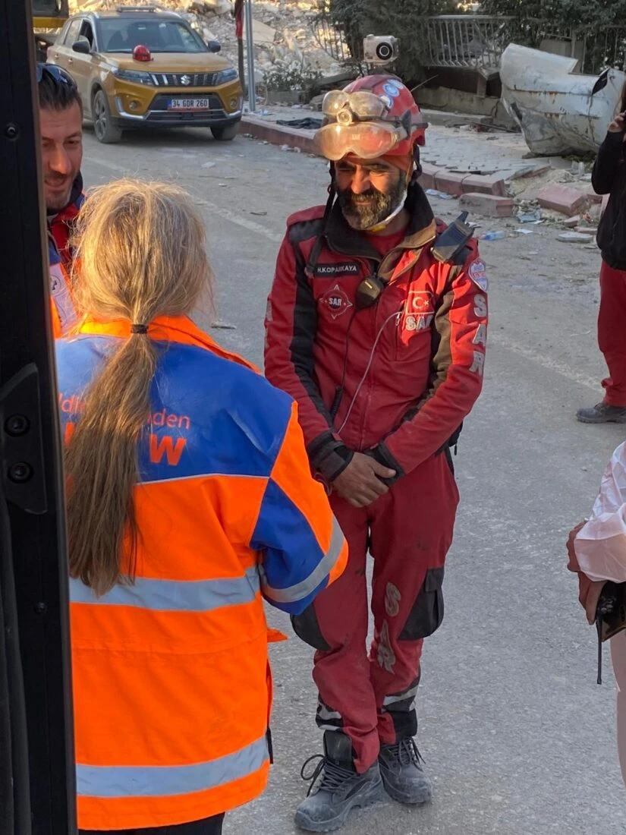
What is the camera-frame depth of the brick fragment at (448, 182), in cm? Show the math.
Opposite edges: (436, 174), (466, 174)
Physical size across the view ≈ 33.3 cm
Size in the image = 466 - 436 = 30 px
Focal length ≈ 1080 px
Distance = focal length × physical size / size in the image = 1080 × 33.3 / 30 = 1198.8 cm
